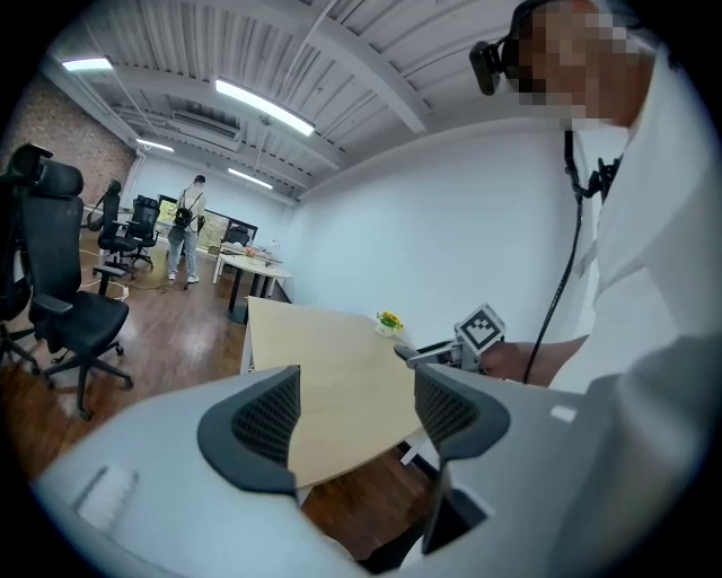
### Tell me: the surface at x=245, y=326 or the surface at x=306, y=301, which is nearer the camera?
The surface at x=245, y=326

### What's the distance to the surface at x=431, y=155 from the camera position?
About 142 cm

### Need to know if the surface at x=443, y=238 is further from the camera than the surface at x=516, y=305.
Yes

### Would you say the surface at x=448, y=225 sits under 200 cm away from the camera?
Yes

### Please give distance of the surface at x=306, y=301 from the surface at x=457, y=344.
About 283 cm

